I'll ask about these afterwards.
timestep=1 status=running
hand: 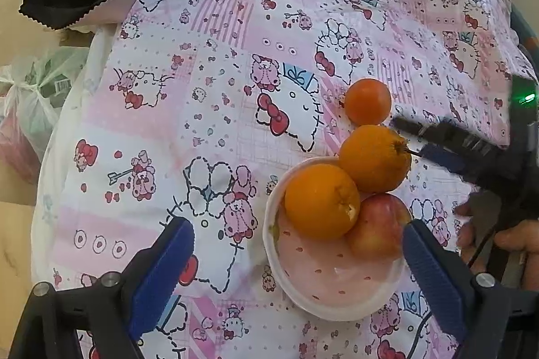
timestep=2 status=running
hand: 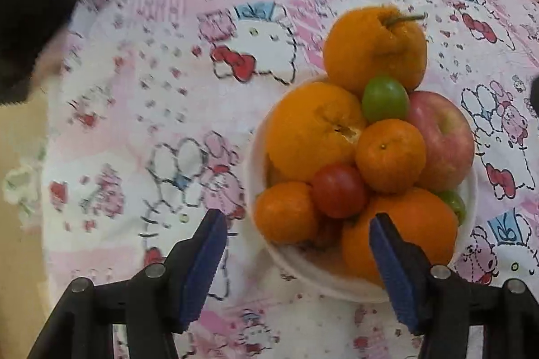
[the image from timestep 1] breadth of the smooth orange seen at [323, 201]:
8.1 cm
